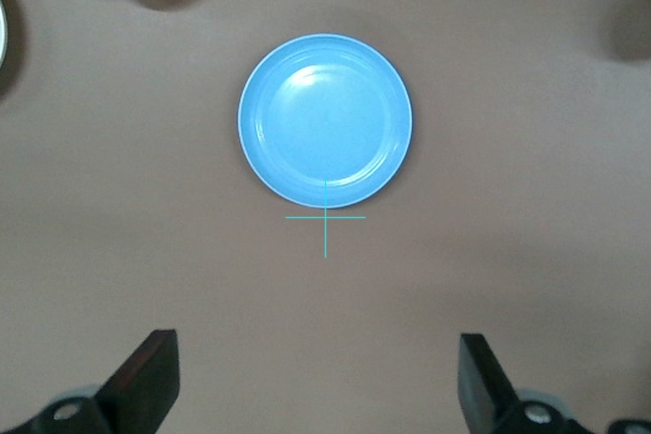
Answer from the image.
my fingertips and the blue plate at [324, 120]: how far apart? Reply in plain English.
roughly 16.3 inches

